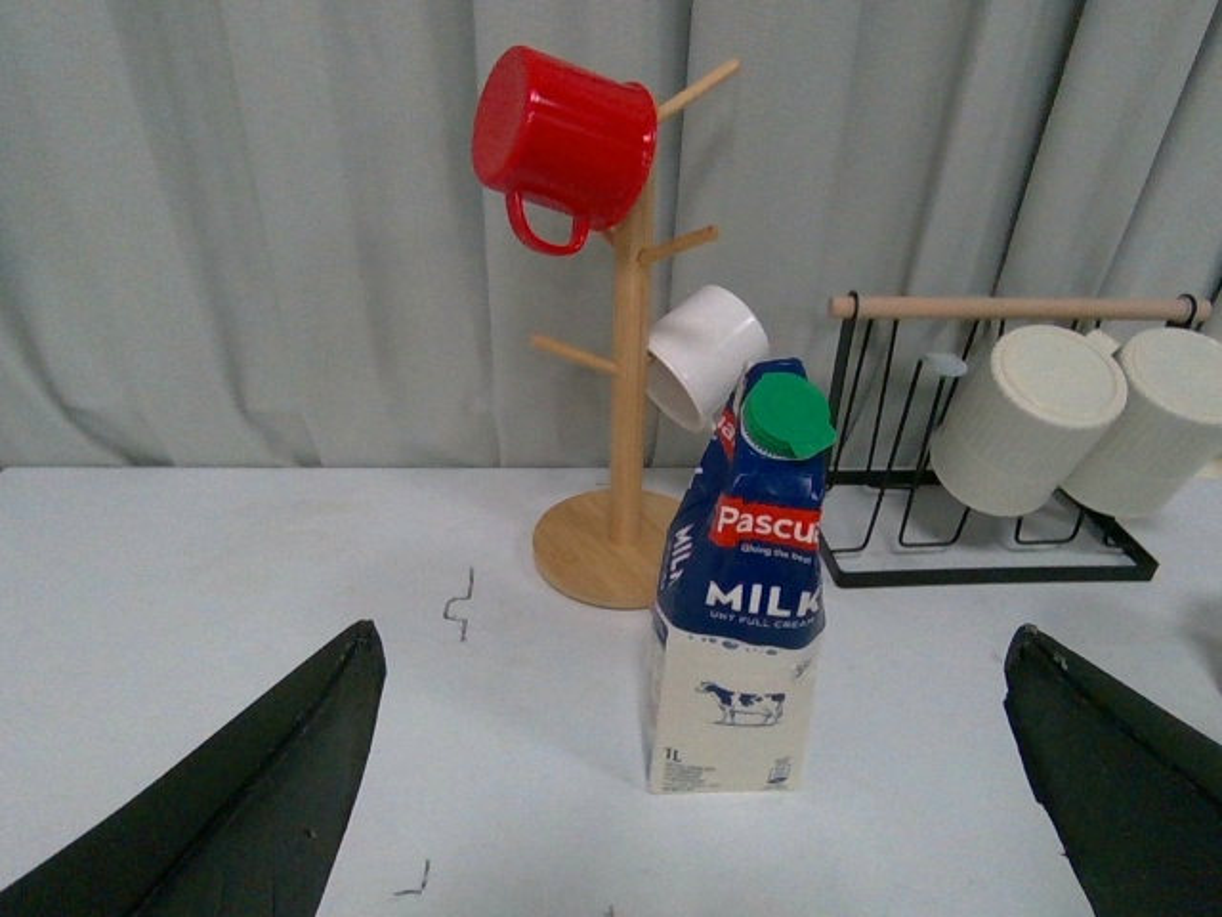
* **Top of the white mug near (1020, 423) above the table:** 0.167 m
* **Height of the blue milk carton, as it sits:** 0.209 m
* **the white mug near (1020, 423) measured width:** 0.079 m
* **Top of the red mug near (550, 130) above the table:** 0.306 m
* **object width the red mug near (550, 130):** 0.087 m
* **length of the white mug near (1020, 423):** 0.125 m
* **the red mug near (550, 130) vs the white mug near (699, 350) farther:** The white mug
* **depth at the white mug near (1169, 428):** 0.426 m
